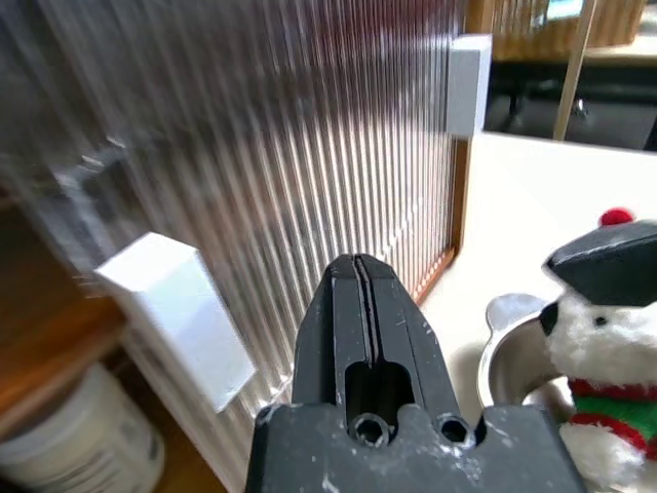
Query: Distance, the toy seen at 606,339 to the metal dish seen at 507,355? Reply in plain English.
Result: 2.6 inches or so.
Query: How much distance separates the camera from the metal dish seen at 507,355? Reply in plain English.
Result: About 9.5 inches from the camera.
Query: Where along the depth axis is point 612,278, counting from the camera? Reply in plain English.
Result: Depth: 6.8 inches.
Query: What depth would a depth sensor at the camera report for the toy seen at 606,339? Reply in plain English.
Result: Approximately 7.1 inches.
